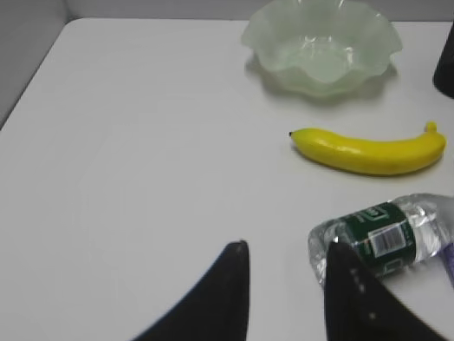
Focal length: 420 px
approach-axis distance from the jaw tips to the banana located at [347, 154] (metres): 0.334
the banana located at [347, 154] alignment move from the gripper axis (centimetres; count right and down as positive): (7.3, 9.0)
